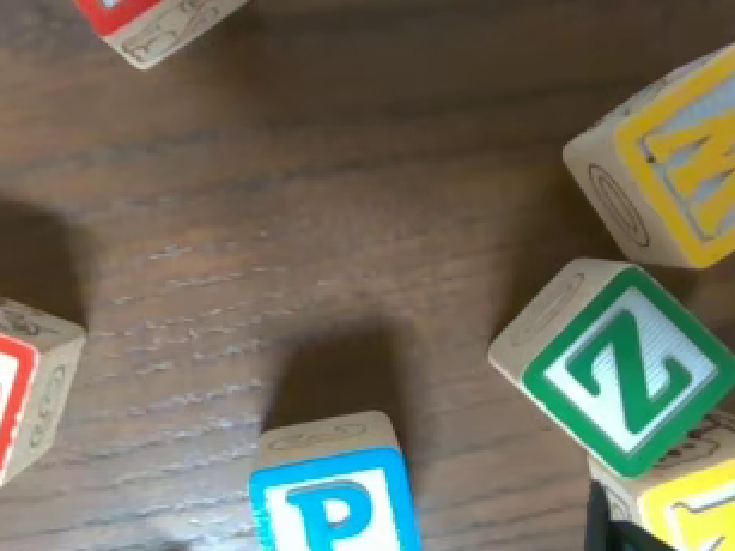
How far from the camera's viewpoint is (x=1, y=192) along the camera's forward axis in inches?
6.49

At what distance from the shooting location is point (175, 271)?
0.168 meters

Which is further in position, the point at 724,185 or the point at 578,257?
the point at 578,257

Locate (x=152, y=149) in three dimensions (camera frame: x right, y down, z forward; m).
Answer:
(-0.047, -0.027, 0.166)

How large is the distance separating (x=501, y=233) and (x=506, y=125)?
0.023m

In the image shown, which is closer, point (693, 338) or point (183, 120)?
point (693, 338)

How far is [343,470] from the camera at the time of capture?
141mm

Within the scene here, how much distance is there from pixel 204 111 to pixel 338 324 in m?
0.054

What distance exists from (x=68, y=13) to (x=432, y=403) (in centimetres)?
11.5

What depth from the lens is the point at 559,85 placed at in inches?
6.71

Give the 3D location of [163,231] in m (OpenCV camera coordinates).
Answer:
(-0.045, -0.010, 0.167)

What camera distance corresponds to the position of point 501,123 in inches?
6.70

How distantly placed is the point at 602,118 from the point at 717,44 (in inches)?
1.10

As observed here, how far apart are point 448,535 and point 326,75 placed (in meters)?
0.105

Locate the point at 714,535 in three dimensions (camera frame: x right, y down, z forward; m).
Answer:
(0.063, 0.048, 0.146)

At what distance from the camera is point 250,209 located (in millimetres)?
168

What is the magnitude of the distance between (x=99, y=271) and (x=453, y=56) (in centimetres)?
8.9

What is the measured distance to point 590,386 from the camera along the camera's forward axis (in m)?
0.143

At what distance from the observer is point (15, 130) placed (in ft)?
0.539

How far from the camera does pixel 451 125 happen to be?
0.170 meters

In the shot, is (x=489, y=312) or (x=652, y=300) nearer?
(x=652, y=300)
